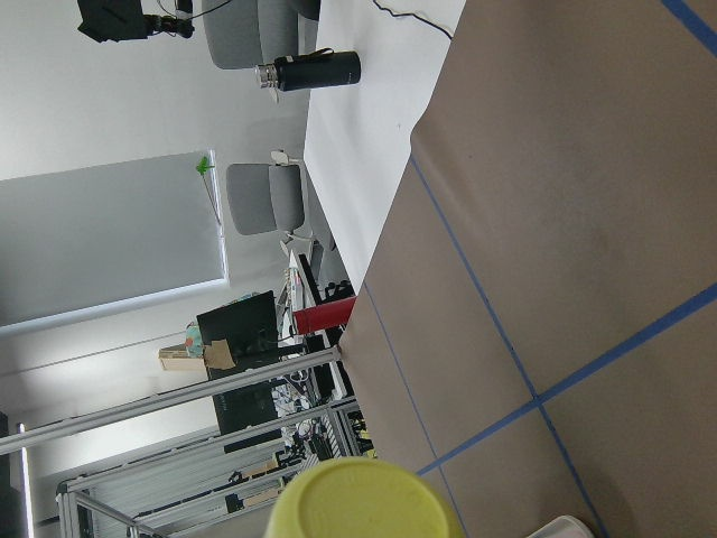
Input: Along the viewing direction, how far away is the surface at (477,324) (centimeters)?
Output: ~71.6 cm
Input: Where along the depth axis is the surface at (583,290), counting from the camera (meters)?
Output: ~0.510 m
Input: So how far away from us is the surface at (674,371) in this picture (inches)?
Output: ~16.9 in
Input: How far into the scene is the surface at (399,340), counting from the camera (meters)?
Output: ~1.013 m
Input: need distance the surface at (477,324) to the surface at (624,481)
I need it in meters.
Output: ~0.263 m
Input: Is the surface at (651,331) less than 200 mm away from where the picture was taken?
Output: No
